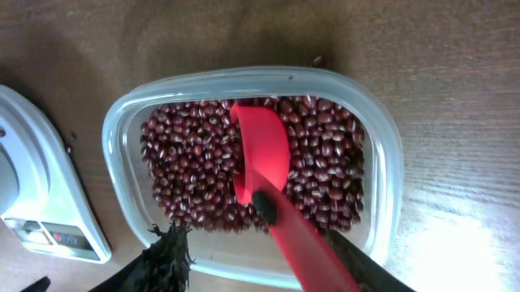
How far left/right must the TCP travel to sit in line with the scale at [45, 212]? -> 9.6 in to the left to line up with the scale at [45, 212].
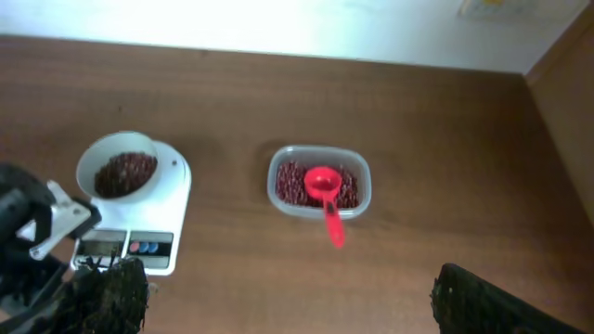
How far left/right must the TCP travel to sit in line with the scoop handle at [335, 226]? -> 2.1 in to the right to line up with the scoop handle at [335, 226].
